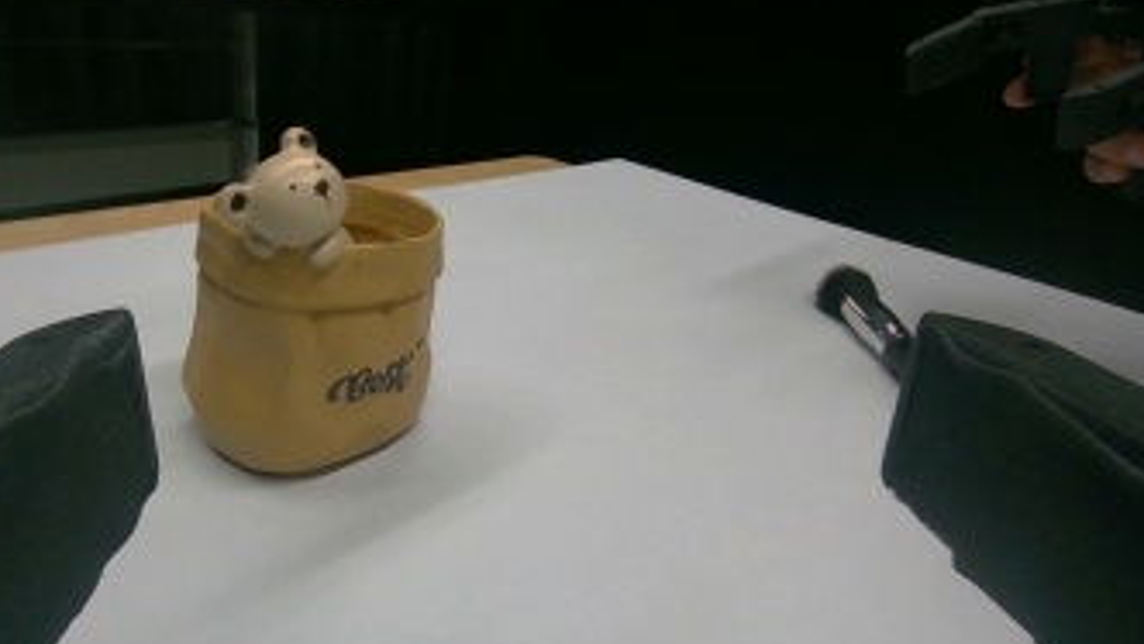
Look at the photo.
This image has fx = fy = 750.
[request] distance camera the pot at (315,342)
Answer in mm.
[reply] approx. 219 millimetres
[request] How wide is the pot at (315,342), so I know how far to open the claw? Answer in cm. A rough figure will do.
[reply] approx. 7 centimetres
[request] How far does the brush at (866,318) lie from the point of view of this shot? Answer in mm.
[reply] approx. 388 millimetres
